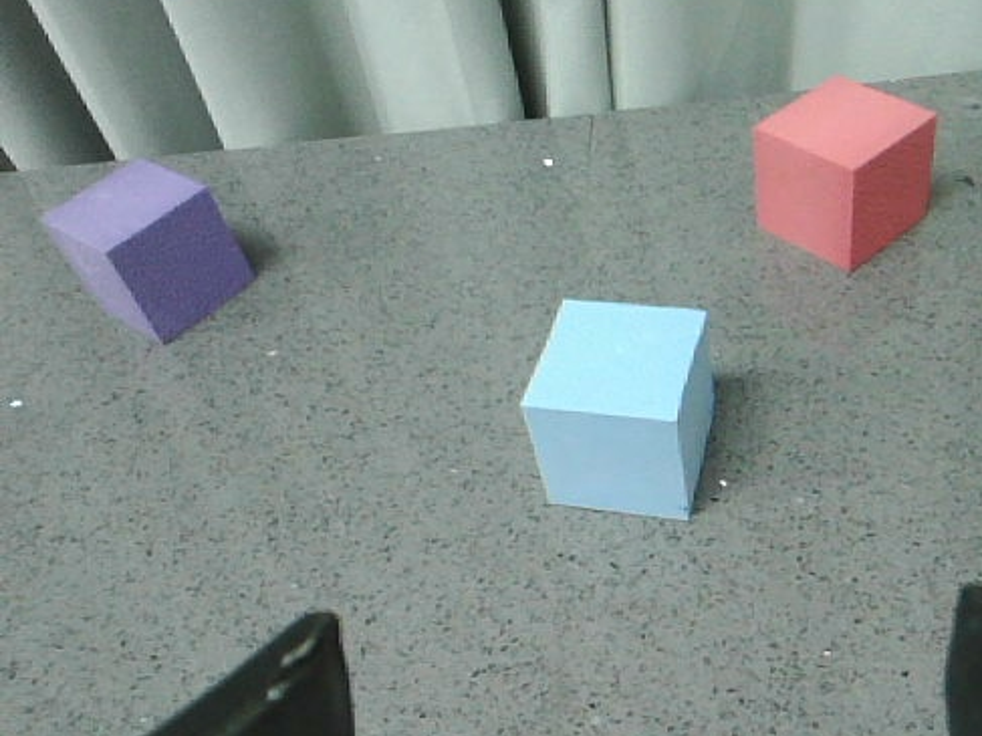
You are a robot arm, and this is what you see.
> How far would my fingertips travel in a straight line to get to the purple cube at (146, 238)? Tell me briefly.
Estimated at 17.6 inches.
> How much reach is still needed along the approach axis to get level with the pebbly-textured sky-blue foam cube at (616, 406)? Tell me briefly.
Estimated 9.4 inches.
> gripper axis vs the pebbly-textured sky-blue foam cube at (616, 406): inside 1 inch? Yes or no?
No
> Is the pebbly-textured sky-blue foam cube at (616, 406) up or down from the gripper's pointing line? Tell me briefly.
It's down.
